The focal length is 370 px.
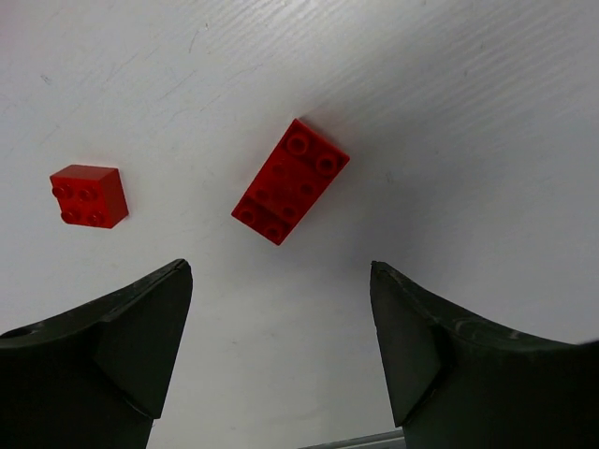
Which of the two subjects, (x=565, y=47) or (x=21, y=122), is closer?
(x=565, y=47)

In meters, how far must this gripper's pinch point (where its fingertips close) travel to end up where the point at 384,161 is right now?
0.081

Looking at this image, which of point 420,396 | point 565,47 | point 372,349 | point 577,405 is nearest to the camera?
point 577,405

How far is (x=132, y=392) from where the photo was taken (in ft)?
0.313

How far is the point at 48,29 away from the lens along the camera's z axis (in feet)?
0.602

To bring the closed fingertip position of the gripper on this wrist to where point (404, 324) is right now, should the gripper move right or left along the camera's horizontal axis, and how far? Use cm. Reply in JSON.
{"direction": "right", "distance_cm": 3.6}

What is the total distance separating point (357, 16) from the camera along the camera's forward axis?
0.512ft

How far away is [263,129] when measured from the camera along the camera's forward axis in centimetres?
18.9

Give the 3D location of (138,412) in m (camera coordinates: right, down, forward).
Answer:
(-0.042, 0.050, 0.099)

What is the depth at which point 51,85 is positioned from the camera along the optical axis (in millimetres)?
199

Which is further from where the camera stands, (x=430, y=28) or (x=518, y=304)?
(x=518, y=304)

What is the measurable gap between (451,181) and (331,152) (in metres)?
0.065

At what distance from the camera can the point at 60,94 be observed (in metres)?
0.201

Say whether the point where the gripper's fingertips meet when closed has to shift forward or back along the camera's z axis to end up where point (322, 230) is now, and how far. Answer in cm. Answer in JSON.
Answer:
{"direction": "forward", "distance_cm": 6.5}

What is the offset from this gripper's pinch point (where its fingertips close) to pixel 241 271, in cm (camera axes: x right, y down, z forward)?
(-2.8, 1.2, 9.2)

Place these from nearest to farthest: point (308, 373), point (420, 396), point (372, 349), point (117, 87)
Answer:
point (420, 396), point (117, 87), point (372, 349), point (308, 373)

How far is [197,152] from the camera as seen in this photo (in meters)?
0.203

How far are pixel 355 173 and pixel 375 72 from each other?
0.164 ft

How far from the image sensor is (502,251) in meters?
0.200

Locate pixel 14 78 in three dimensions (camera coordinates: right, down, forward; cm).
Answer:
(-15.3, -8.3, 20.0)

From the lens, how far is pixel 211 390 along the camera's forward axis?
0.319 metres

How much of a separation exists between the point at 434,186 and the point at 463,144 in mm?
25

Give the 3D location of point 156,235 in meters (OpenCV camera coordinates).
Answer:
(-0.089, 0.005, 0.239)

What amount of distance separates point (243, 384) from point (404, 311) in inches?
9.55

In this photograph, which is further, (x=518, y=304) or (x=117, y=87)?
(x=518, y=304)

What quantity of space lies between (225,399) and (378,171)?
0.248m

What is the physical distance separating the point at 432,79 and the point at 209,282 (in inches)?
7.18
